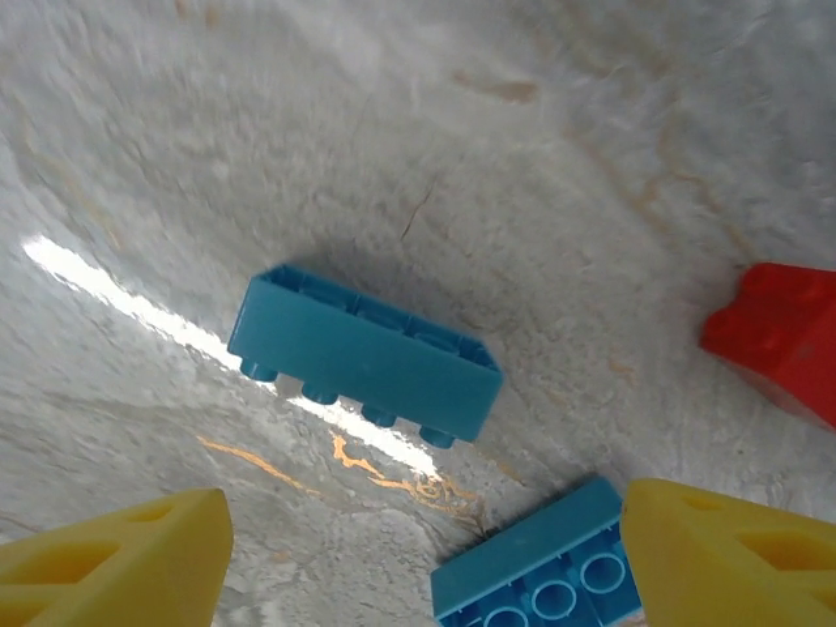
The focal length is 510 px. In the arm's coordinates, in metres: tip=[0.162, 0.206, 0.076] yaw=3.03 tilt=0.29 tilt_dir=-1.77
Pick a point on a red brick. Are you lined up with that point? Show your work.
Red brick: at (777, 342)
Spot straight below the gripper: (421, 439)
Gap right in the image ≈ 0.091 m
Gap up in the image ≈ 0.020 m
Image right, in the arm's axes = (cos(yaw), sin(yaw)) = (cos(3.03), sin(3.03)) = (-0.994, 0.111)
Image up, in the arm's axes = (-sin(yaw), cos(yaw)) = (-0.111, -0.994)
Move = gap right × image right + gap up × image up = 0.091 × (-0.994, 0.111) + 0.020 × (-0.111, -0.994) = (-0.093, -0.010) m
Target = tip + move = (0.162, 0.206) + (-0.093, -0.010) = (0.069, 0.196) m
Length of the move = √((-0.093)² + (-0.010)²) = 0.094 m
Lined up (within 0.02 m)? 0.094 ≥ 0.02, so no
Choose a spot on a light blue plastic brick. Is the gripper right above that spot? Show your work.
Light blue plastic brick: at (367, 357)
Spot straight below the gripper: (421, 439)
Gap right in the image ≈ -0.012 m
Gap up in the image ≈ 0.021 m
Image right, in the arm's axes = (cos(yaw), sin(yaw)) = (cos(3.03), sin(3.03)) = (-0.994, 0.111)
Image up, in the arm's axes = (-sin(yaw), cos(yaw)) = (-0.111, -0.994)
Move = gap right × image right + gap up × image up = -0.012 × (-0.994, 0.111) + 0.021 × (-0.111, -0.994) = (0.010, -0.022) m
Target = tip + move = (0.162, 0.206) + (0.010, -0.022) = (0.172, 0.184) m
Length of the move = √(0.010² + (-0.022)²) = 0.024 m
Lined up (within 0.02 m)? 0.024 ≥ 0.02, so no
